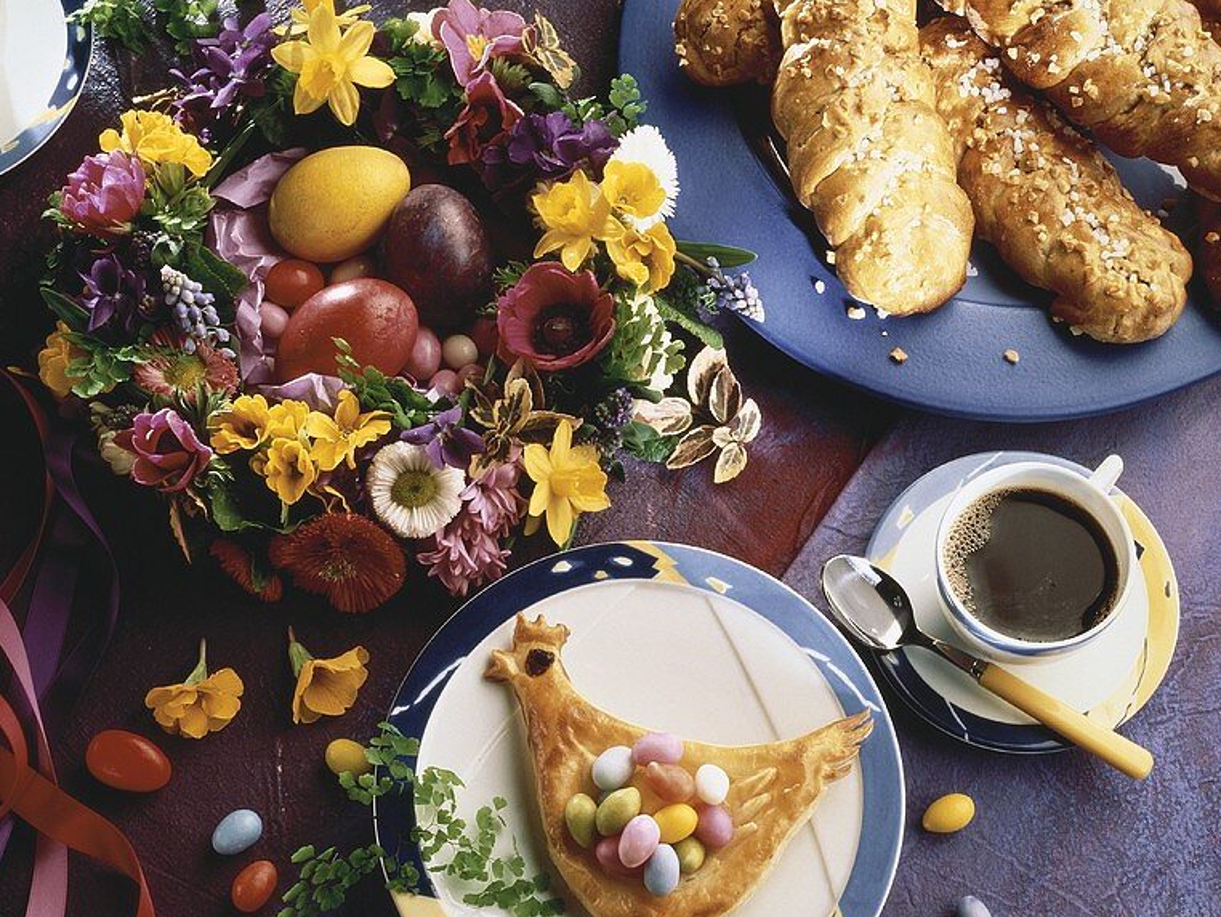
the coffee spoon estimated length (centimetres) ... 15.5
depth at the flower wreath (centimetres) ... 72.5
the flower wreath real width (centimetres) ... 27.5
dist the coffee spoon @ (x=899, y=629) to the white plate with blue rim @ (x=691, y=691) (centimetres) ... 8.9
